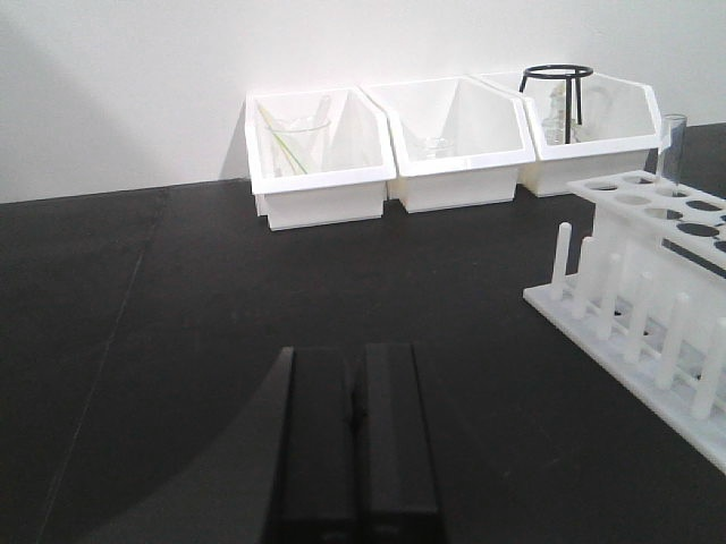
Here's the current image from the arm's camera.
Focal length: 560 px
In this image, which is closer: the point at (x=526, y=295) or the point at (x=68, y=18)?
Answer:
The point at (x=526, y=295).
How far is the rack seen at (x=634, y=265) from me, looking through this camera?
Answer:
39.0 centimetres.
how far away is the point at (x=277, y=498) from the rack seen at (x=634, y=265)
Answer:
37.9 centimetres.
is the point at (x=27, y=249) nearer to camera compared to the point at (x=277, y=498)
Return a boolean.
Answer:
False
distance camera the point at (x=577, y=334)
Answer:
41.8 centimetres.
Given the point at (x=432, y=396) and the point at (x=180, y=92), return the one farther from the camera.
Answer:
The point at (x=180, y=92).
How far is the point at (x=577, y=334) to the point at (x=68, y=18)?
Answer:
69.5 centimetres.
